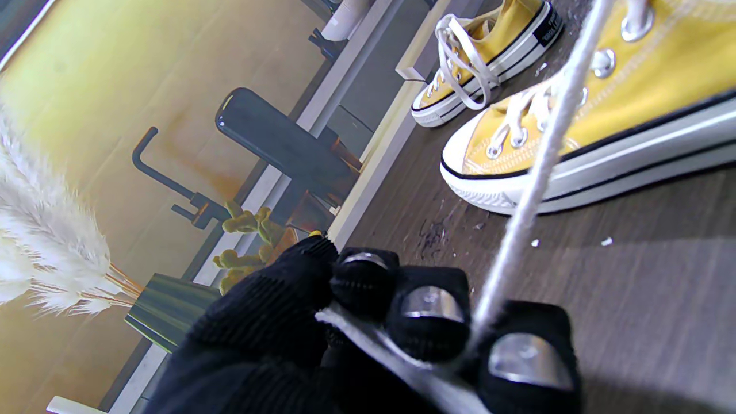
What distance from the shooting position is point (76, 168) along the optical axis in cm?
39.9

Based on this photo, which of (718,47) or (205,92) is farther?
(205,92)

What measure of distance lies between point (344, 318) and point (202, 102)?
489mm

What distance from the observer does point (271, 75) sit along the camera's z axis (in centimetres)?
50.5

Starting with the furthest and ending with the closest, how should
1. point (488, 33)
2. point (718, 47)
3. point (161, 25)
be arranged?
point (161, 25) > point (488, 33) > point (718, 47)

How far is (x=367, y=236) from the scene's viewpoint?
0.38 meters

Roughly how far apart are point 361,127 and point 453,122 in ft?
0.74

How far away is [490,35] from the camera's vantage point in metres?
0.31

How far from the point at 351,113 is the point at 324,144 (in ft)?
0.26

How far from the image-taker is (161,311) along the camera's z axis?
1.429 ft

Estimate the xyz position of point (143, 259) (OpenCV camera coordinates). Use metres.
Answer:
(-0.291, 0.049, 0.426)

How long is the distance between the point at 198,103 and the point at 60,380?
16.11 inches

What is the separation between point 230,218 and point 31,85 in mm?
288

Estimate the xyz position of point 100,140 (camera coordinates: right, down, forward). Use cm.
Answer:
(-33.6, -10.9, 40.9)

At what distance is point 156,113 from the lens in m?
0.44

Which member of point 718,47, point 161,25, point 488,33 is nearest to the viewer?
point 718,47

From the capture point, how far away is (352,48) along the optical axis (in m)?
0.56

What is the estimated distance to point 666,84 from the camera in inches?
4.13

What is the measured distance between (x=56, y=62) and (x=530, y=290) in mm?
582

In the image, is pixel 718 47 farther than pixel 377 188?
No

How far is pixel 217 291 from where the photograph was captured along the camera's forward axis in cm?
46.5

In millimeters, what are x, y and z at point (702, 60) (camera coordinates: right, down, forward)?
(110, -52, 97)
